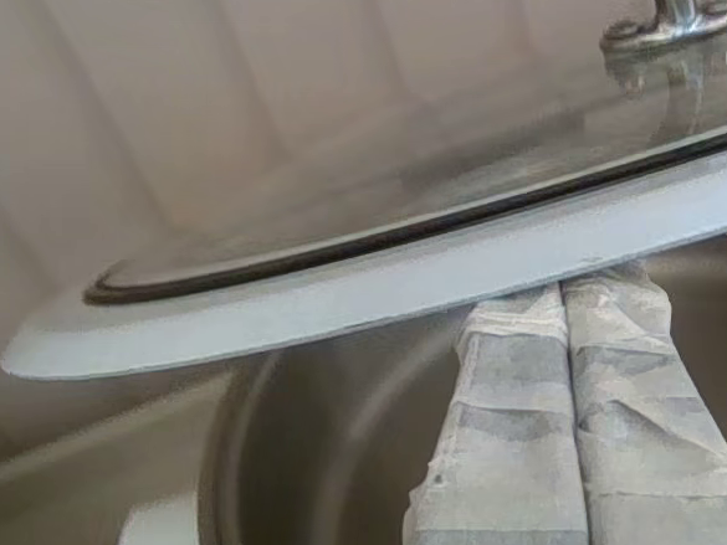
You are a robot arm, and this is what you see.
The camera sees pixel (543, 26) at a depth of four hundred twenty-eight millimetres.
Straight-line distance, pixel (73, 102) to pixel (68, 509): two hundred thirty millimetres.
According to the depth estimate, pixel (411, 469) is three hundred eighty millimetres from the camera.
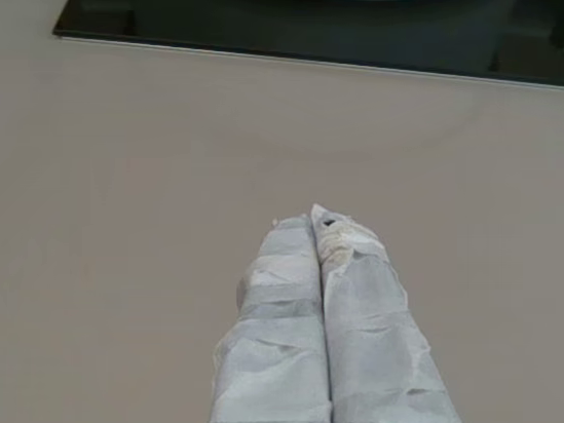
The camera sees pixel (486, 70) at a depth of three hundred seventy-four millimetres.
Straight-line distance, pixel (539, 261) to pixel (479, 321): forty-six millimetres.
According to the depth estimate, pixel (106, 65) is three hundred fifty-eight millimetres from the camera.
